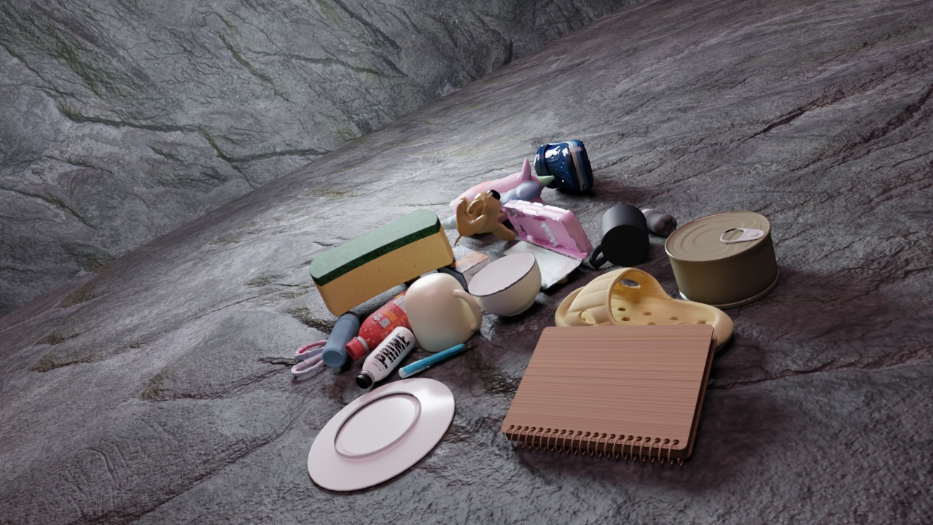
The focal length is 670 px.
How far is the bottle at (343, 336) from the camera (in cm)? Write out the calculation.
Edge pixels: (351, 312), (330, 367)
Real span parallel to the image plane ≈ 9.8 cm
Span in pixels = √((351 − 330)² + (367 − 312)²) = 59 px
Distance = focal length × real span ÷ span in pixels = 670 × 9.8 ÷ 59 = 111.3 cm
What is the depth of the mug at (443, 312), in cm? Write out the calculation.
Edge pixels: (429, 274), (455, 345)
Real span parallel to the image plane ≈ 11.5 cm
Span in pixels = √((455 − 429)² + (345 − 274)²) = 76 px
Distance = focal length × real span ÷ span in pixels = 670 × 11.5 ÷ 76 = 101.4 cm
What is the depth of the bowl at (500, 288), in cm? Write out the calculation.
Edge pixels: (468, 285), (541, 285)
Real span parallel to the image plane ≈ 11.2 cm
Span in pixels = 541 − 468 = 73 px
Distance = focal length × real span ÷ span in pixels = 670 × 11.2 ÷ 73 = 102.8 cm
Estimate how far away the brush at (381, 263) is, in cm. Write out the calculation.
Edge pixels: (318, 290), (444, 232)
Real span parallel to the image plane ≈ 25.3 cm
Span in pixels = √((444 − 318)² + (290 − 232)²) = 139 px
Distance = focal length × real span ÷ span in pixels = 670 × 25.3 ÷ 139 = 121.9 cm
